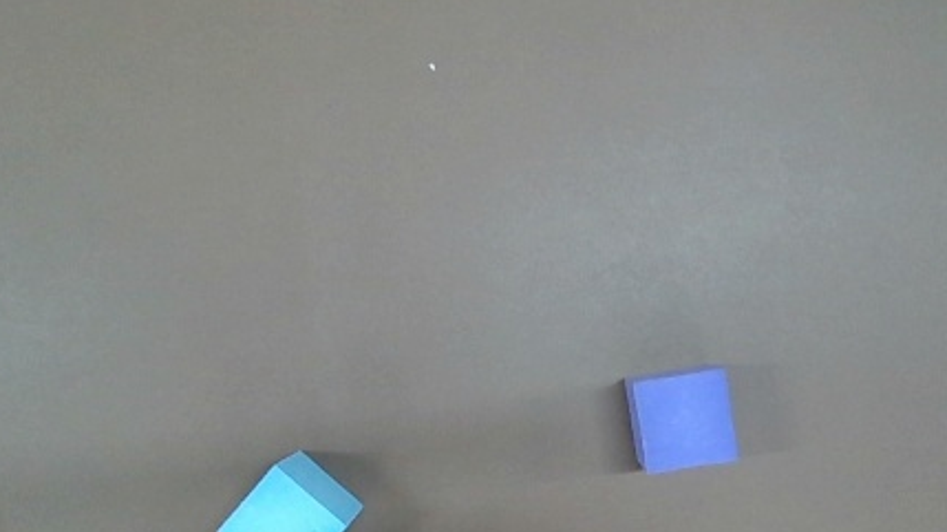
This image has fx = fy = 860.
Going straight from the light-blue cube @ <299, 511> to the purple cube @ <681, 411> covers 25.0 centimetres.
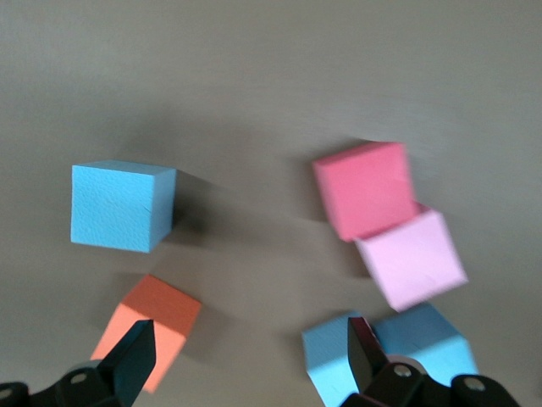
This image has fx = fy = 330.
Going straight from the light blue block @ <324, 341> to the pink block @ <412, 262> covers 11.0 centimetres.
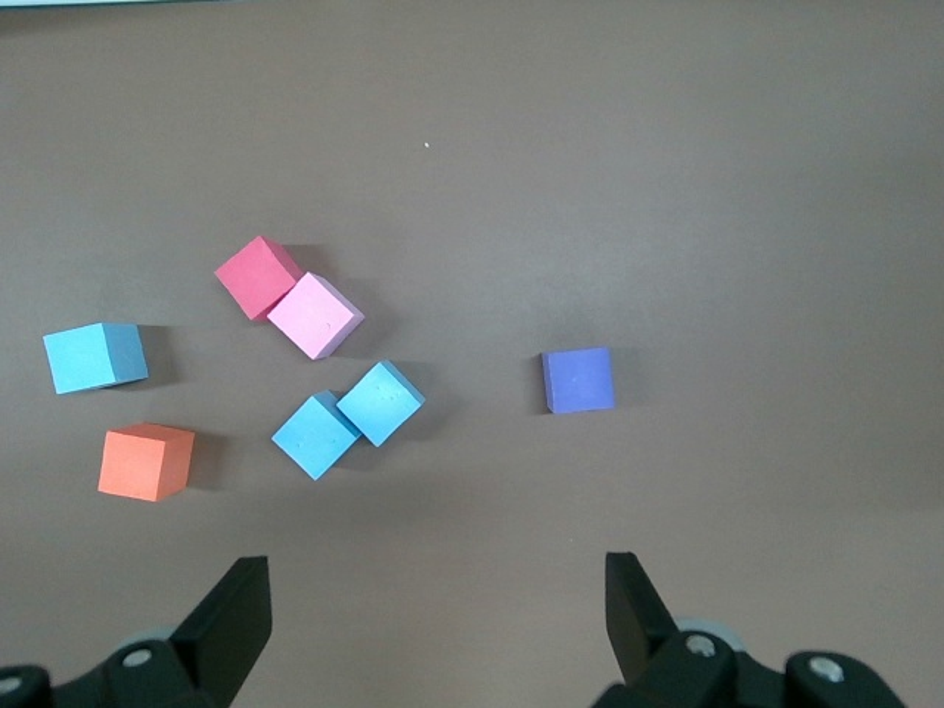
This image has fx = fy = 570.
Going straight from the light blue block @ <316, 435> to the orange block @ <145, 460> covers 17.3 centimetres.
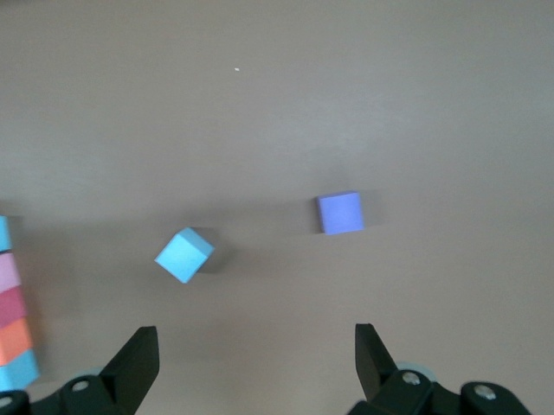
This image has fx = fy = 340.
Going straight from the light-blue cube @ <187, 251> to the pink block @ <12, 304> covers 35.5 centimetres.
